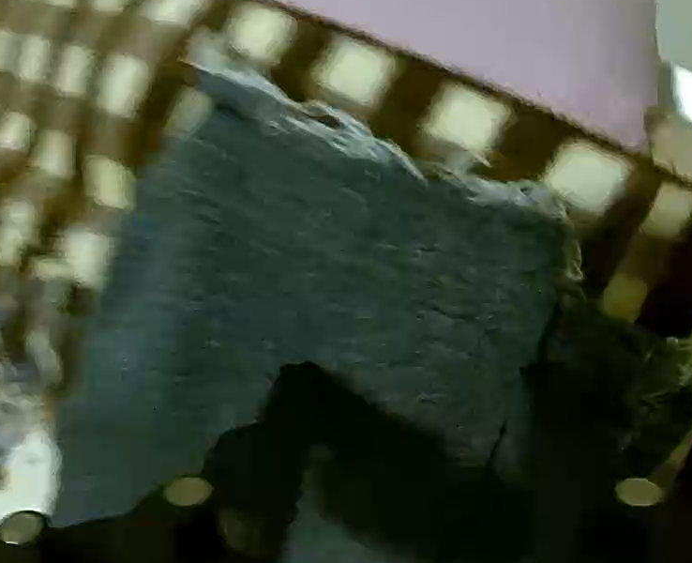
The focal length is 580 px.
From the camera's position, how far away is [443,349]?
107 millimetres

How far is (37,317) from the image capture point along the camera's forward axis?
16.3 cm

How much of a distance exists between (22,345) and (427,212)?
0.467 feet

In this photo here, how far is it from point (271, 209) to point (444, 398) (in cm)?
5.2

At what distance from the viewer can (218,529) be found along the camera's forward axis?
8.1 centimetres

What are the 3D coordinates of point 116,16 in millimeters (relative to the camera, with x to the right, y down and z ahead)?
(-63, -69, 134)

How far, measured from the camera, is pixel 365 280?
112 millimetres

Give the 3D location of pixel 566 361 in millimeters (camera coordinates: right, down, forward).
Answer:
(40, 15, 99)

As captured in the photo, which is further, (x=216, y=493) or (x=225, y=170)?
(x=225, y=170)

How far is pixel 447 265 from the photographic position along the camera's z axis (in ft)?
0.346

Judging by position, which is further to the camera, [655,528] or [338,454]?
[338,454]

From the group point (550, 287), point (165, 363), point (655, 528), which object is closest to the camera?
point (655, 528)

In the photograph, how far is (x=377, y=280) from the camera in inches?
4.36

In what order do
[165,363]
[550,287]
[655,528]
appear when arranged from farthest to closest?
[165,363] → [550,287] → [655,528]

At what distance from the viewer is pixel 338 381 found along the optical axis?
0.114 meters

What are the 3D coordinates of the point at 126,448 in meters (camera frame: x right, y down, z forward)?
(-0.056, 0.043, 0.135)

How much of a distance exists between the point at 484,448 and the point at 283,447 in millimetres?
38

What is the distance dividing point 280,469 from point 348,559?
0.127 feet

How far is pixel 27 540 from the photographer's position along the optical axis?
73 millimetres

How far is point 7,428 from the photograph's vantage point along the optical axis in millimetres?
187

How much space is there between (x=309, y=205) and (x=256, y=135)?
0.020 m

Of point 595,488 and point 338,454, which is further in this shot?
point 338,454
